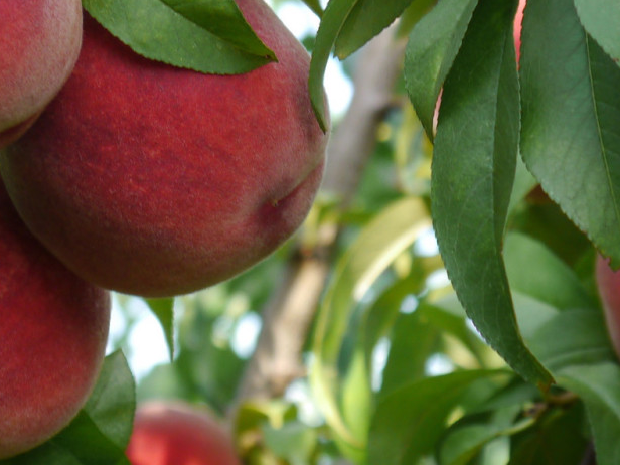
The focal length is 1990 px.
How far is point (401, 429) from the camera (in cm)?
61.0
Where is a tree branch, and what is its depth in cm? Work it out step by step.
Location: (320, 251)
Edges: (230, 418), (395, 28)
Span in pixels = sqrt((395 - 230)^2 + (418 - 28)^2) = 423 px
Actual span ≈ 18.8 cm
Depth = focal length * actual span / span in pixels = 1990 * 18.8 / 423 = 88.4 cm
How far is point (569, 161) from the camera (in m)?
0.417
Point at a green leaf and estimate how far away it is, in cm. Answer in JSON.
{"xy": [481, 169], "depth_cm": 41.7}
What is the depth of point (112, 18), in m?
0.431
